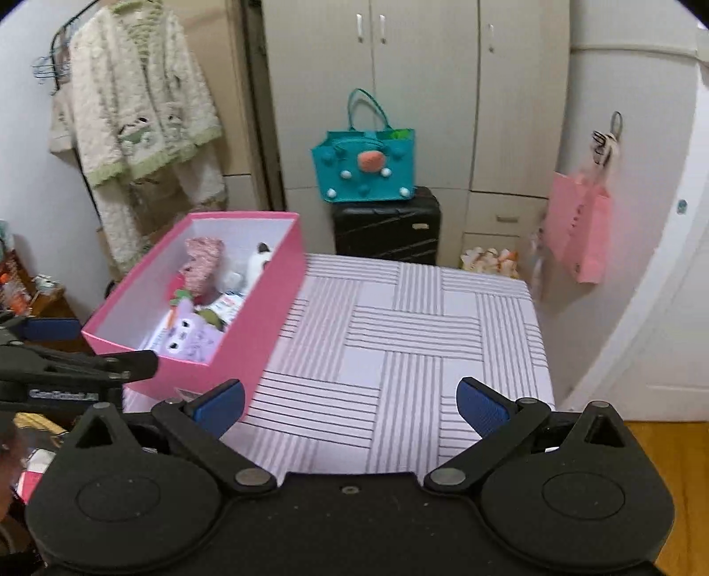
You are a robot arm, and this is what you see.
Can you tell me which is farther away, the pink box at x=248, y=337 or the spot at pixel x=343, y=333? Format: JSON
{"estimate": "spot at pixel x=343, y=333"}

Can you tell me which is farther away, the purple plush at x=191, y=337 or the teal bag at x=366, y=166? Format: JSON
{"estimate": "teal bag"}

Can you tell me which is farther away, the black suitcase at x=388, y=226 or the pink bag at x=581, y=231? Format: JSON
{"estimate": "black suitcase"}

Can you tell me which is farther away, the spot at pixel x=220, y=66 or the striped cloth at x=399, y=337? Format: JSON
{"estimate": "spot at pixel x=220, y=66"}

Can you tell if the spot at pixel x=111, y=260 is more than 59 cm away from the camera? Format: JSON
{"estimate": true}

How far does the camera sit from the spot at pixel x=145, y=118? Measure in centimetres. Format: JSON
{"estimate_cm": 73.3}

